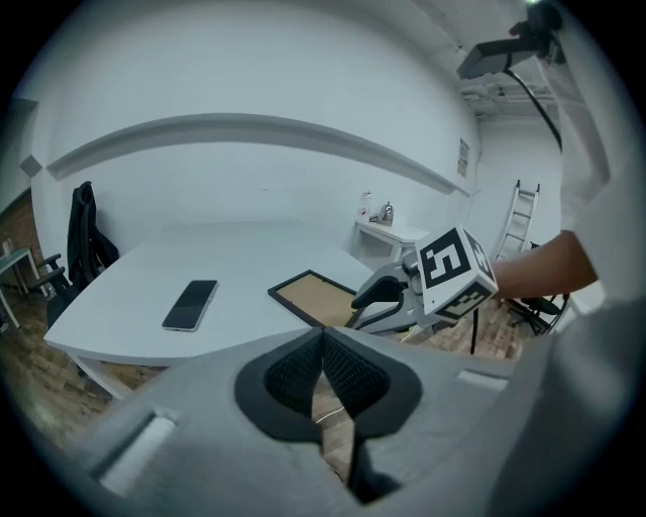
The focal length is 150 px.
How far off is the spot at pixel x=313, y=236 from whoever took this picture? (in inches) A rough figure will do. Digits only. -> 33
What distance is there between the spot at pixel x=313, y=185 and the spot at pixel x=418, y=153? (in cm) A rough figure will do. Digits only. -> 119
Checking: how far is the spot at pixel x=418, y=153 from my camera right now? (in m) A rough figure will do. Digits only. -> 1.27
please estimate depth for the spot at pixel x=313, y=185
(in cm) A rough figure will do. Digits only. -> 118
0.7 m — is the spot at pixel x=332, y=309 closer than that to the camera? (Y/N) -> Y
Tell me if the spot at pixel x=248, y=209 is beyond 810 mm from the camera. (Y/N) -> Y
